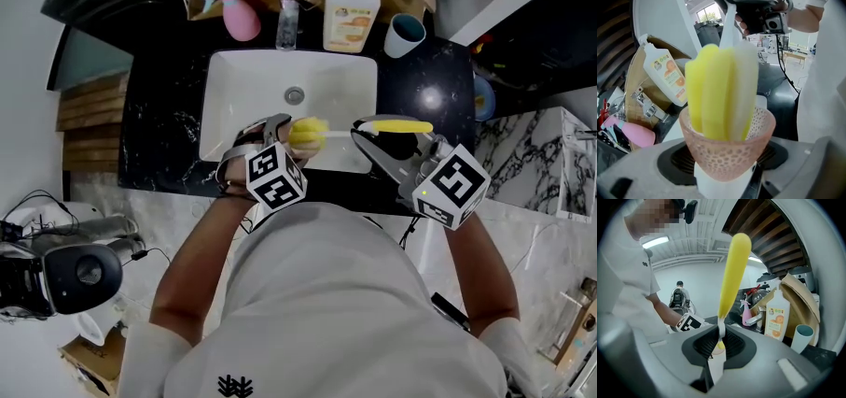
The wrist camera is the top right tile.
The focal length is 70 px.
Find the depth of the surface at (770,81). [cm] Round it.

The surface at (770,81) sits about 24 centimetres away.

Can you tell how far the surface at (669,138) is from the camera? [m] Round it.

Close to 0.19 metres.

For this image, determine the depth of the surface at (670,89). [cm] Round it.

Close to 21 centimetres.

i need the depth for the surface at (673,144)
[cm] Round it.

The depth is 8 centimetres.

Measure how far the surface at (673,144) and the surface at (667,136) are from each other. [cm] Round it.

Around 18 centimetres.

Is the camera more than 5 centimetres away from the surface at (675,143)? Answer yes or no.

yes

